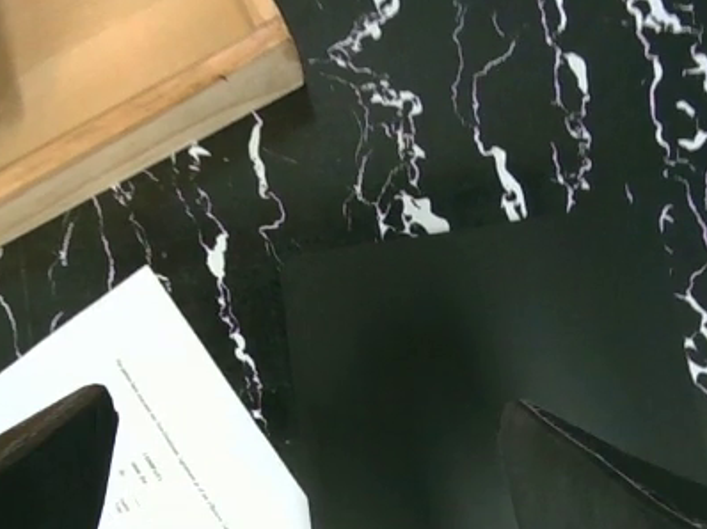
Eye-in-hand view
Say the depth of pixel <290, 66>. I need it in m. 0.417m
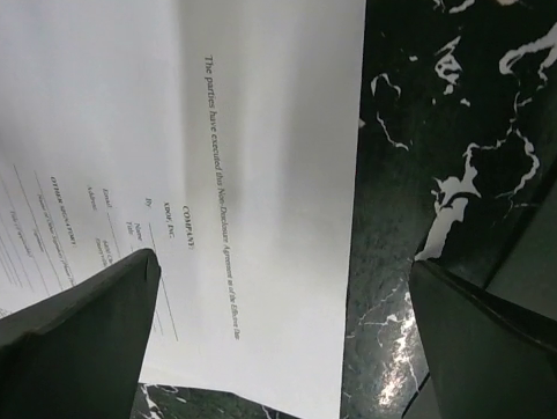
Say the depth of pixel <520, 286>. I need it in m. 0.136m
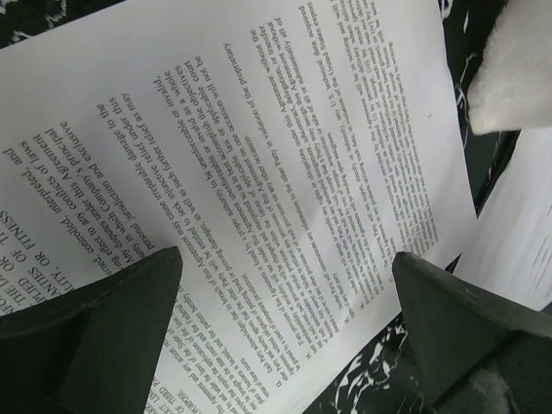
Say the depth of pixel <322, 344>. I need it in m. 0.211m
